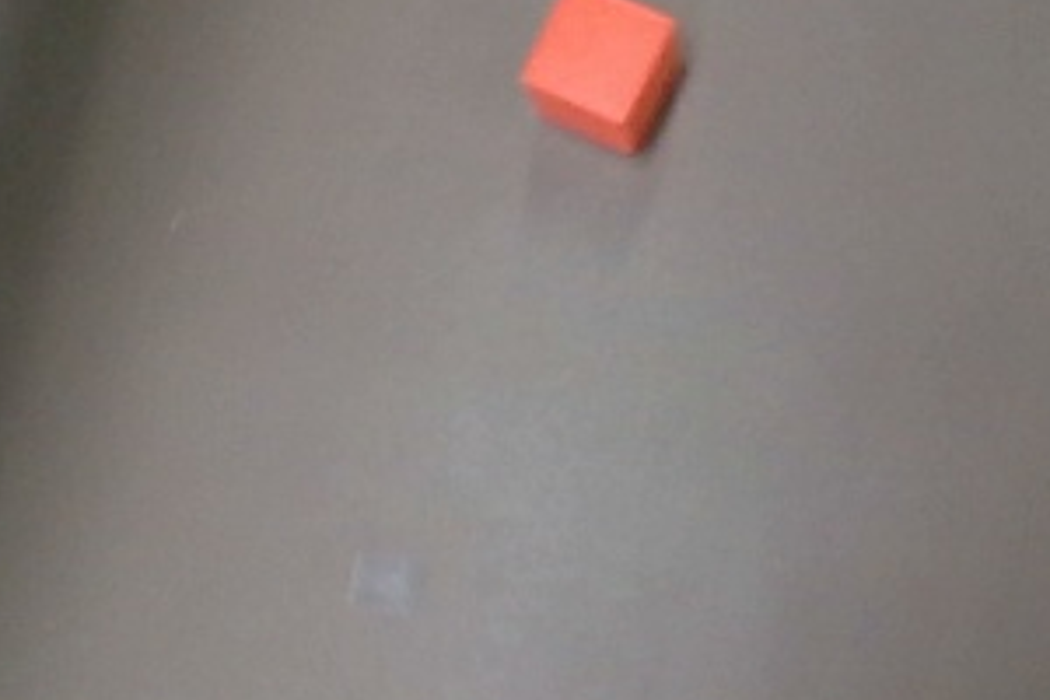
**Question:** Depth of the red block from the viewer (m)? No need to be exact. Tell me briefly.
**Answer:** The z-distance from the camera to the red block is 0.58 m.

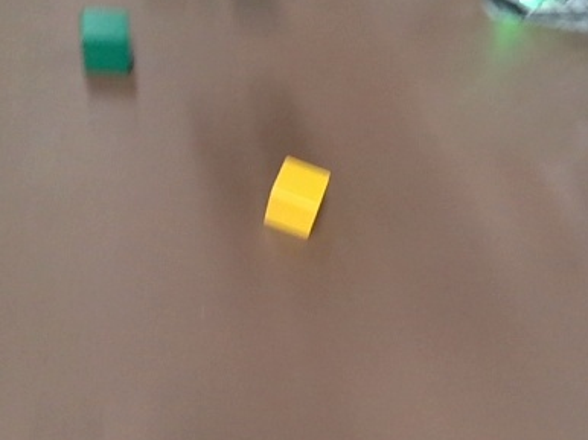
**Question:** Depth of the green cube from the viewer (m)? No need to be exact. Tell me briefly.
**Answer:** The z-distance from the camera to the green cube is 0.65 m.

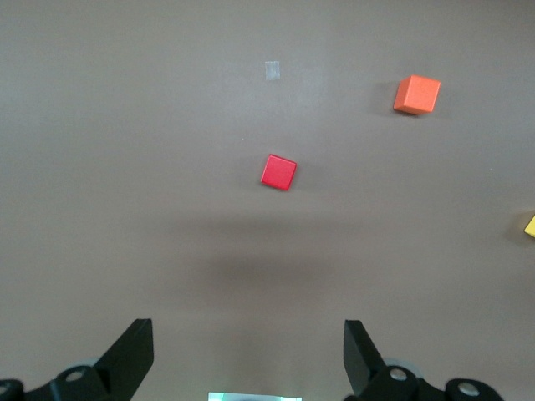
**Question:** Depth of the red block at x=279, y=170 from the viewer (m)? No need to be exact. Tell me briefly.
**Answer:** The z-distance from the camera to the red block at x=279, y=170 is 0.56 m.

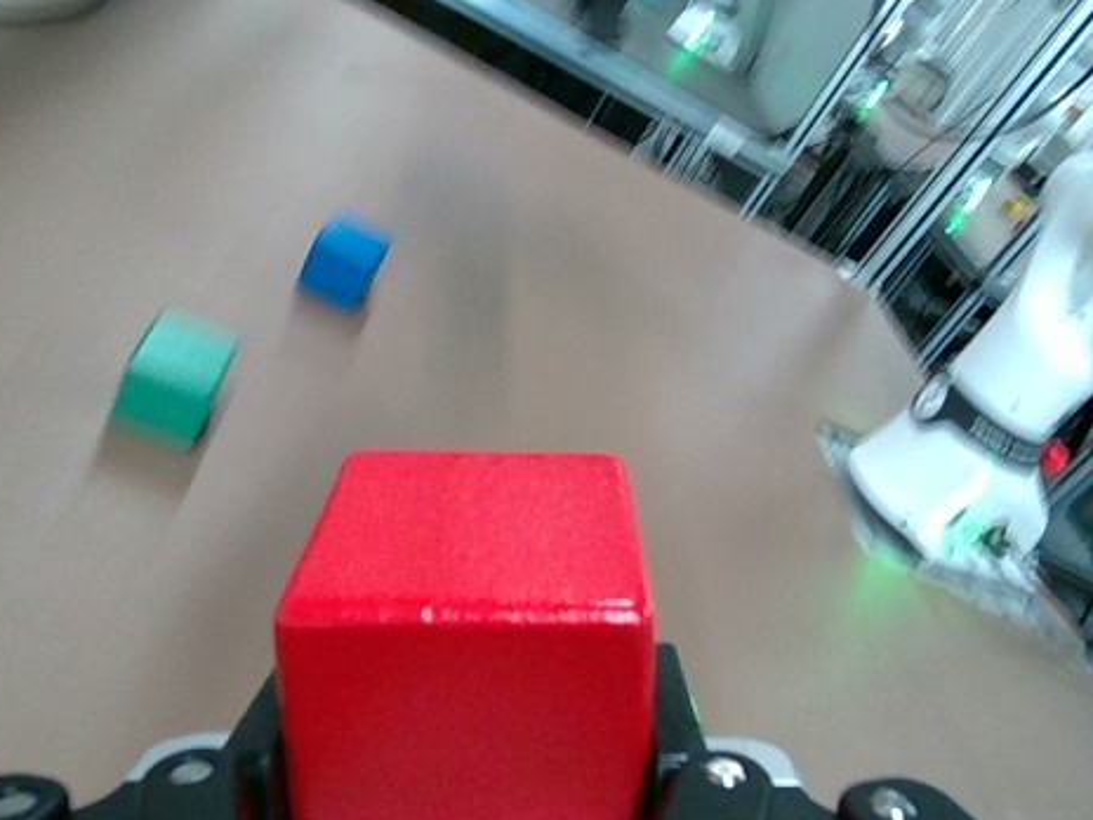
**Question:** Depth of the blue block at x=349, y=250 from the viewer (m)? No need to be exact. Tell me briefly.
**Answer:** The z-distance from the camera to the blue block at x=349, y=250 is 0.71 m.

